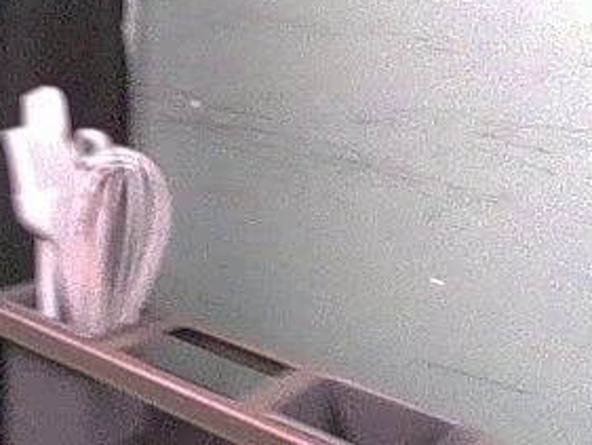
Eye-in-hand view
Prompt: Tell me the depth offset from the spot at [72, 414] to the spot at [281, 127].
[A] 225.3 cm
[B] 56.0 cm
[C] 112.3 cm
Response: [B]

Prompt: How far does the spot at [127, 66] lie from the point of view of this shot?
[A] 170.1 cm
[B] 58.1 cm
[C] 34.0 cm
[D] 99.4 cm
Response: [D]

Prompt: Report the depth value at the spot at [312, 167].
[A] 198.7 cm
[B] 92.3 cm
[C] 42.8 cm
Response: [B]

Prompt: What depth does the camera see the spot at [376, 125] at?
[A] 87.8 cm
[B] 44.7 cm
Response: [A]

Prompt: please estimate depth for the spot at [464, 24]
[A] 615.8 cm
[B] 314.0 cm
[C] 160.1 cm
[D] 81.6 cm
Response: [D]

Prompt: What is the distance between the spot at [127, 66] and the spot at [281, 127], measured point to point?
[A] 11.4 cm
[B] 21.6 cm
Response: [B]

